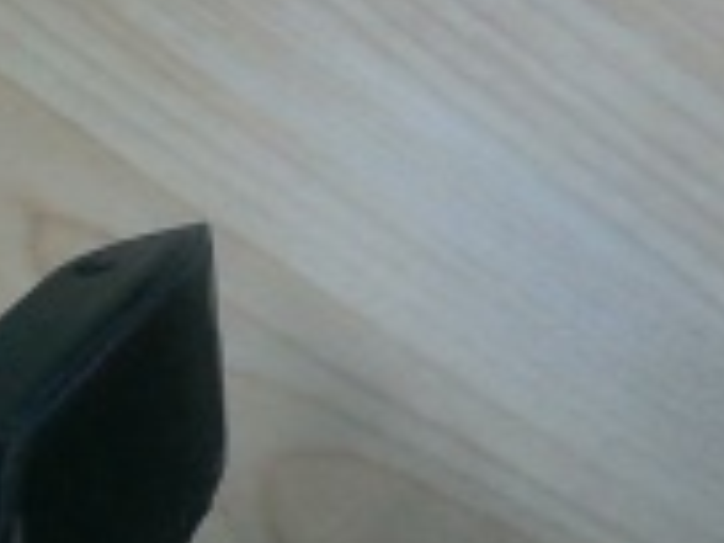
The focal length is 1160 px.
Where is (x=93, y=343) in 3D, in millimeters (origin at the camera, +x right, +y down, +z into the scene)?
(-17, 5, 78)

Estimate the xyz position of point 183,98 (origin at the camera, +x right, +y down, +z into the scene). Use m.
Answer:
(-0.022, -0.022, 0.155)

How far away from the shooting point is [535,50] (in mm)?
150

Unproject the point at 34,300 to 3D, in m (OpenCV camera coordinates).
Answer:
(-0.021, 0.002, 0.082)

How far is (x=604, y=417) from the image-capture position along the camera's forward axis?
120 mm

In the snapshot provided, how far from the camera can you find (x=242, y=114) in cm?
15.2

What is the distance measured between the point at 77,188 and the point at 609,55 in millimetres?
69

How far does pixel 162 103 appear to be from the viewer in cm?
15.5

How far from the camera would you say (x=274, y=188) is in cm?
14.4

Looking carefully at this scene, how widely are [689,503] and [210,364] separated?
51 millimetres

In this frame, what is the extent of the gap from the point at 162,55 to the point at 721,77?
7.4 cm

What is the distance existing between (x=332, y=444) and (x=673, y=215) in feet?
0.154

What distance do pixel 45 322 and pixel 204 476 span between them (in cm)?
1.7

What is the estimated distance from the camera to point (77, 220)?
0.146 metres

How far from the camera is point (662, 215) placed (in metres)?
0.132

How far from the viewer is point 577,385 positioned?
122 millimetres

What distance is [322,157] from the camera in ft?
0.478

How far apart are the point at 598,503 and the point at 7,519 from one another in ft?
0.213
